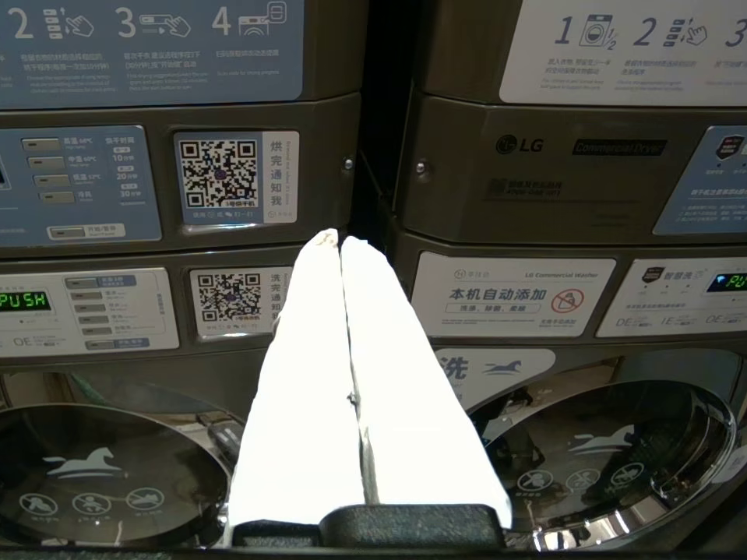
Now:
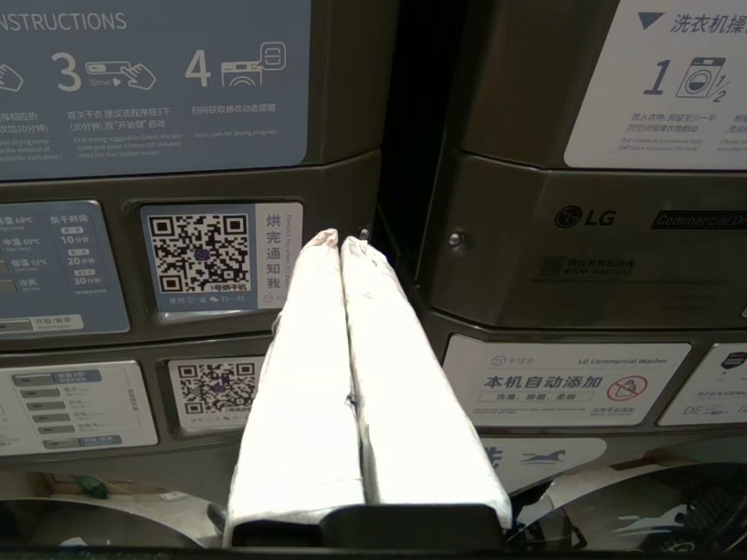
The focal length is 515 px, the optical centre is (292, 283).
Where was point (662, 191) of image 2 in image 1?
[577, 123]
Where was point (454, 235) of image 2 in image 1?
[420, 164]
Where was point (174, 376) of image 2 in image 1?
[194, 285]
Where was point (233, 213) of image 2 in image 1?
[245, 139]
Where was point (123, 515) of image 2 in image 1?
[149, 423]
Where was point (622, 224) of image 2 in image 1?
[549, 151]
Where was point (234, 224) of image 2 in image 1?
[246, 149]
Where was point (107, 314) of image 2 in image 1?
[144, 224]
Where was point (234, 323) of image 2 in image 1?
[244, 236]
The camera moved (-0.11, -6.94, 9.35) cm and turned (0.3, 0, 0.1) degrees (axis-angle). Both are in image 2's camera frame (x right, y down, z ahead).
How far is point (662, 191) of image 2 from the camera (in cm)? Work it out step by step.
Match in image 1: (577, 123)
Lens distortion: small
With the camera's turn undone = (577, 123) rotated by (-0.3, 0, -0.1) degrees = (576, 125)
Parallax in x = 576 - 662 = -86 px
Pixels from centre = 576 - 292 = 284 px
Depth = (focal length * move right - pixels from centre * move ahead) / parallax = (515 * (-0.11) - 284 * 9.35) / (-86) = (-56.65 - 2655.4) / (-86) = -2712.05 / (-86) = 31.5 cm
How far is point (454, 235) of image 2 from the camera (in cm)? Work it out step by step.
Match in image 1: (420, 164)
Lens distortion: small
With the camera's turn undone = (420, 164) rotated by (-0.3, 0, -0.1) degrees = (420, 167)
Parallax in y = 167 - 235 = -68 px
Pixels from centre = 167 - 283 = -116 px
Depth = (focal length * move down - pixels from centre * move ahead) / parallax = (515 * (-6.94) - (-116) * 9.35) / (-68) = (-3574.1 - (-1084.6)) / (-68) = -2489.5 / (-68) = 36.6 cm
